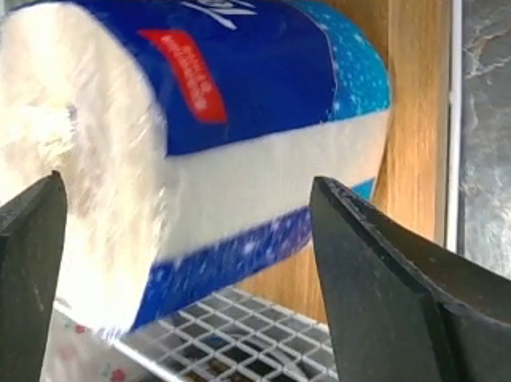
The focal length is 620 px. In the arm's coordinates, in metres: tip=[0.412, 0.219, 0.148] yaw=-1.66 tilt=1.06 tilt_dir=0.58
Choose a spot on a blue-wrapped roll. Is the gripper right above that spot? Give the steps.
Blue-wrapped roll: pixel (231, 104)
Spot straight below the gripper: (429, 136)
Gap right in the picture: about -0.016 m
Gap up in the picture: about 0.018 m
Picture right, in the arm's axes = (cos(yaw), sin(yaw)) = (cos(-1.66), sin(-1.66)) = (-0.089, -0.996)
Picture up, in the arm's axes = (-sin(yaw), cos(yaw)) = (0.996, -0.089)
Move = gap right * picture right + gap up * picture up = -0.016 * (-0.089, -0.996) + 0.018 * (0.996, -0.089) = (0.019, 0.014) m
New position = tip + move = (0.412, 0.219) + (0.019, 0.014) = (0.431, 0.233) m
Distance to move = sqrt(0.019^2 + 0.014^2) = 0.024 m
Lined up (within 0.02 m)? 0.024 >= 0.02, so no
